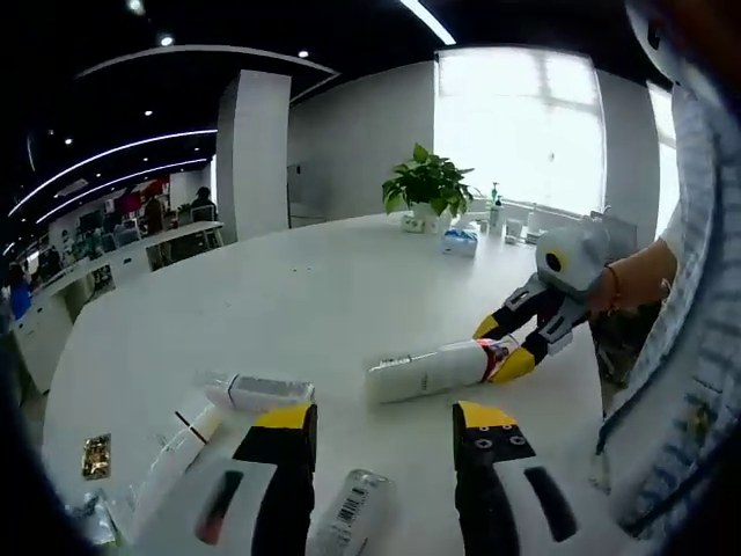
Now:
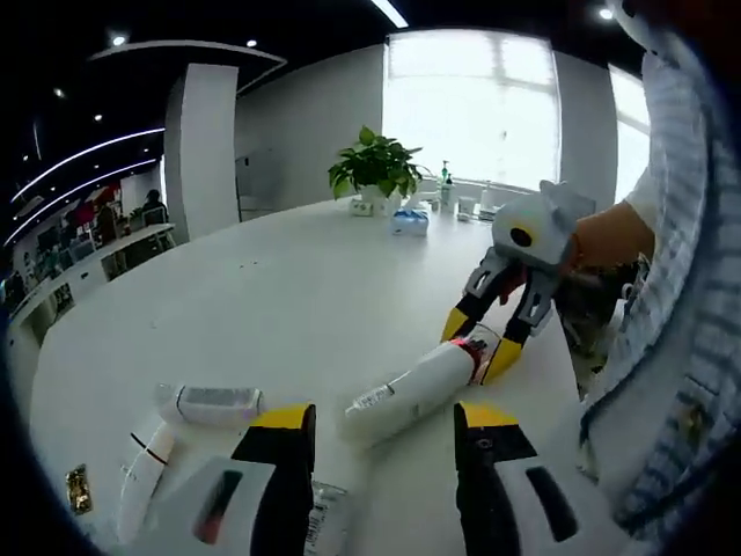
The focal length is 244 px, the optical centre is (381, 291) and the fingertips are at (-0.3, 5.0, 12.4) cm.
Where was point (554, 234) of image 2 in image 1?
[583, 263]
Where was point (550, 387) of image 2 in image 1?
[569, 403]
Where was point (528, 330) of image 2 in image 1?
[545, 345]
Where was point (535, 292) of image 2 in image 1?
[561, 314]
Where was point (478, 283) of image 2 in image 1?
[517, 299]
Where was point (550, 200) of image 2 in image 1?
[585, 231]
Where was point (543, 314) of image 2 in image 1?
[563, 334]
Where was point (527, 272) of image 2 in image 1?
[562, 298]
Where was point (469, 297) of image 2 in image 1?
[505, 309]
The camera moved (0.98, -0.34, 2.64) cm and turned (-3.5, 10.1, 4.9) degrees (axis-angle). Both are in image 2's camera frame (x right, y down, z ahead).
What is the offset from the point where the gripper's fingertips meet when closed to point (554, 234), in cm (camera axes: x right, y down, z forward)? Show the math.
In image 1: (583, 263)
Lens distortion: too large to triangulate
Estimated depth ≈ 17.7 cm
Right of the camera ≈ 15.7 cm
Down from the camera ≈ -5.2 cm
Offset = (right, down, depth) - fingertips = (15.7, -5.2, 17.7) - (-0.3, 5.0, 12.4) = (16.0, -10.2, 5.3) cm
Between the fingers? no
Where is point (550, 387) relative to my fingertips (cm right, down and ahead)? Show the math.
In image 1: (569, 403)
Lens distortion: too large to triangulate
Estimated depth ≈ 19.2 cm
Right of the camera ≈ 17.3 cm
Down from the camera ≈ 9.8 cm
Offset = (right, down, depth) - fingertips = (17.3, 9.8, 19.2) - (-0.3, 5.0, 12.4) = (17.6, 4.8, 6.8) cm
Between the fingers? no
